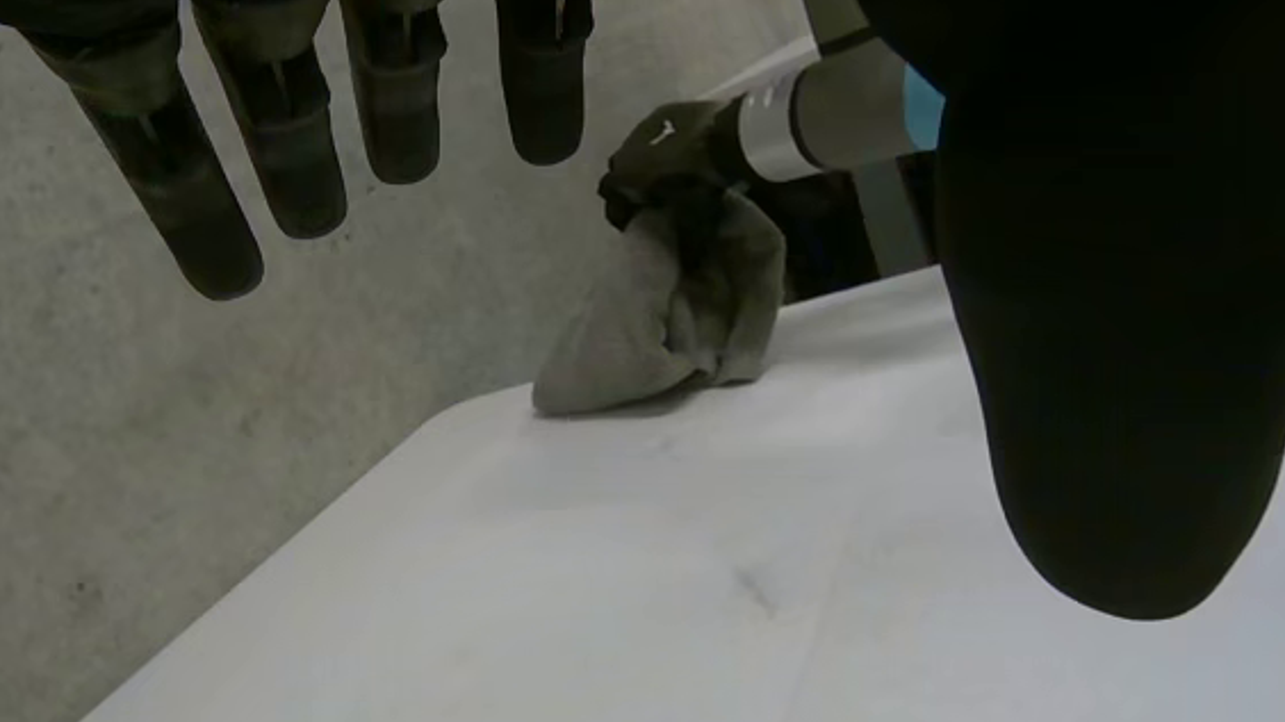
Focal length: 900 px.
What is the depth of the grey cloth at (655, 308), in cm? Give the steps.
Real size ≈ 12.9 cm
Edges: (638, 216), (672, 391)
Apparent size = √((672 − 638)² + (391 − 216)²) = 178 px
Distance = focal length × real size ÷ apparent size = 900 × 12.9 ÷ 178 = 65.2 cm
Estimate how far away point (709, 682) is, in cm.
36.4
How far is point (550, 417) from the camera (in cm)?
78.3
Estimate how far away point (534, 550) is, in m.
0.55
